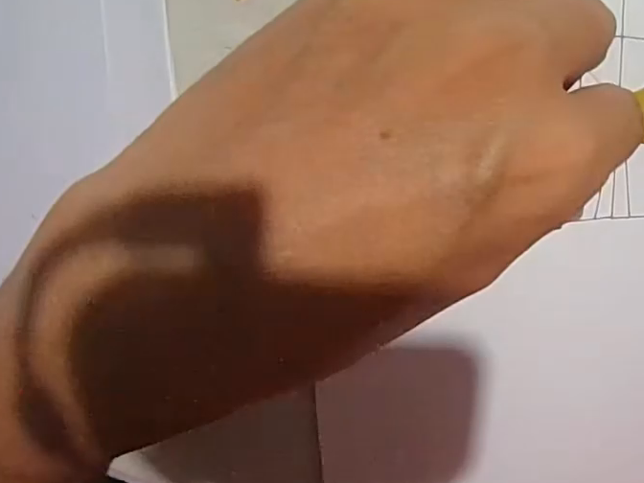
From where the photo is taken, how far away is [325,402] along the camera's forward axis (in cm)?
20.4

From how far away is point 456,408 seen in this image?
0.204m

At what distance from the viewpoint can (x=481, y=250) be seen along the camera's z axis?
10.7 centimetres

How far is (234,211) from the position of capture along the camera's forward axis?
0.102 meters

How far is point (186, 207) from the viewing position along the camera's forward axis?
4.01 inches

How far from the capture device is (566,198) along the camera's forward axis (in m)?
0.106

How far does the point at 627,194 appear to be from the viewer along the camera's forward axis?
0.184 meters
